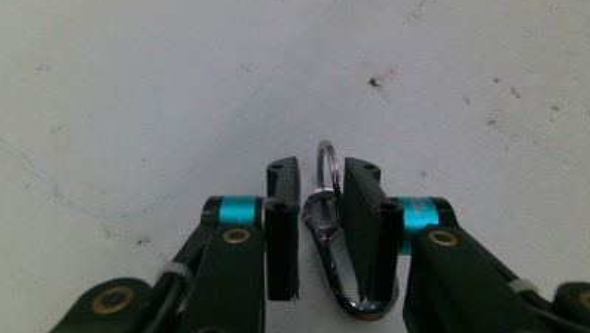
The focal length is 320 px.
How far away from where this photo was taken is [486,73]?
0.140 m

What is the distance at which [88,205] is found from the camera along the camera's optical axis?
0.420 feet

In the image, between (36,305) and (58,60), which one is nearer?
(36,305)

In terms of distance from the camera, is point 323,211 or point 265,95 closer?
point 323,211

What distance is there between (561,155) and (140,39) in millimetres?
188

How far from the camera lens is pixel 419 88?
0.139m

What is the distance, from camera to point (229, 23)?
0.153 m

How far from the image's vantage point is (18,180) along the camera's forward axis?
0.132m

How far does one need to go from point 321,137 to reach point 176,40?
0.276 ft

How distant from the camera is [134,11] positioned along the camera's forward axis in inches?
6.21

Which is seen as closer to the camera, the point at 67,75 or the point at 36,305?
the point at 36,305

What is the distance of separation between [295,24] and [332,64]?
2.8 centimetres

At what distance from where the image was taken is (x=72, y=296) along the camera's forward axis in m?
0.117

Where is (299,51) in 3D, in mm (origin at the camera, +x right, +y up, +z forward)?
(2, 52, 147)

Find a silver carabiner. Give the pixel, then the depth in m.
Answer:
[326, 249], 0.113 m

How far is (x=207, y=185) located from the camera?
129 mm

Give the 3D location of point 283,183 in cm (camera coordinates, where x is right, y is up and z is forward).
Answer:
(-0.3, -0.5, 8.5)

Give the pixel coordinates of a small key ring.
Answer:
(329, 164)

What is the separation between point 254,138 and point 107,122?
6.6 cm
